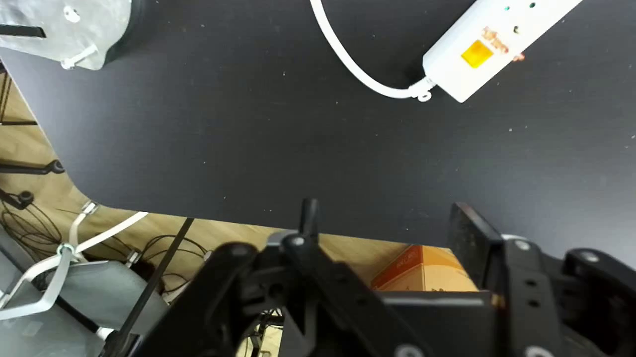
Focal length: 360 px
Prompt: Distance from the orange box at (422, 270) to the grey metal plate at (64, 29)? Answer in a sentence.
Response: The distance is about 126.7 centimeters.

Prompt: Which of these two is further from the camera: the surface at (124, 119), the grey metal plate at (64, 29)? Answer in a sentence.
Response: The surface at (124, 119) is further.

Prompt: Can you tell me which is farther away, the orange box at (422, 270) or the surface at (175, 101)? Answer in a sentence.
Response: The orange box at (422, 270) is the farther one.

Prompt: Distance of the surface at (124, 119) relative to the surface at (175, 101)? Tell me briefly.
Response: Around 8.7 centimeters, point to point.

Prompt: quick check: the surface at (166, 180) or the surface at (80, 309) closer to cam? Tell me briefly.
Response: The surface at (166, 180), I think.

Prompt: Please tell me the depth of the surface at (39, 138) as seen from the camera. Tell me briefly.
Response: 159.1 centimeters.

